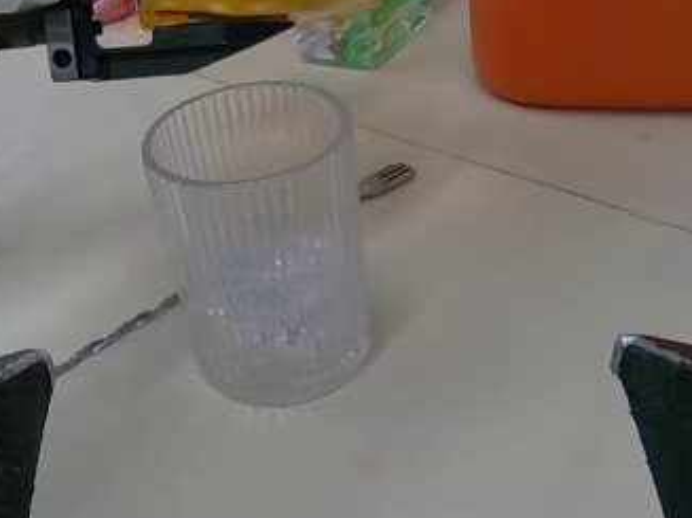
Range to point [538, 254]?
The camera sees point [538, 254] at a depth of 0.354 m.

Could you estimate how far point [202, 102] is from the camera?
The distance between the lens and point [202, 102] is 0.286 m.

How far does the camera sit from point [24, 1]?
From where the picture was taken, point [24, 1] is about 0.241 m away.

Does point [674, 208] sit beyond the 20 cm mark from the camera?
yes

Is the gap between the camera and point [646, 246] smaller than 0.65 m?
yes

